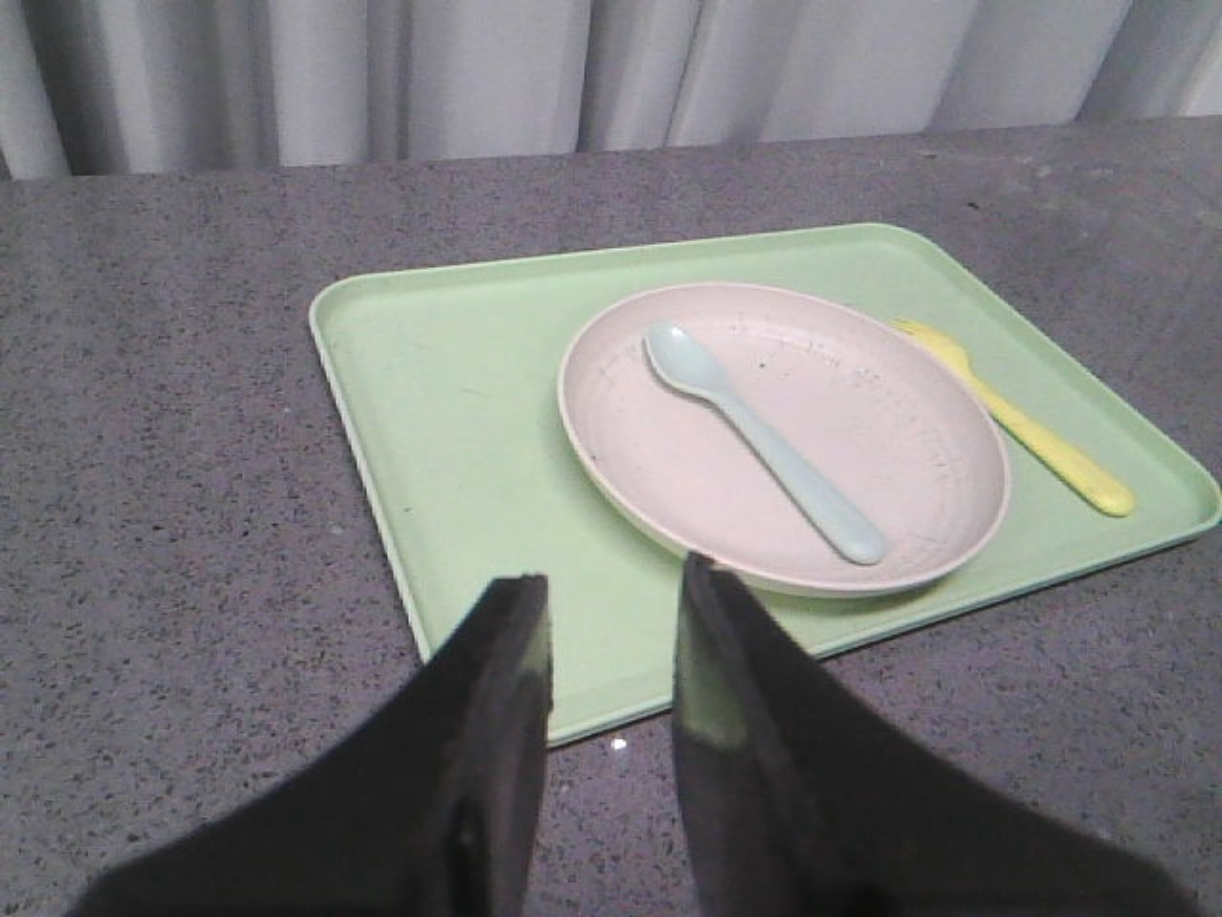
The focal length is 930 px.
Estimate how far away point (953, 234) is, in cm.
63.0
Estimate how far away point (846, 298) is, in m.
0.543
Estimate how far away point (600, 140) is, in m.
0.663
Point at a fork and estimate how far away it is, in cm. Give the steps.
Location: (1062, 457)
Endpoints: (903, 319), (1129, 513)
Size in pixels = √((1129 - 903)² + (513 - 319)²) = 298 px
Physical size ≈ 15.6 cm
Depth = focal length · physical size / size in pixels = 930 · 15.6 / 298 = 48.7 cm
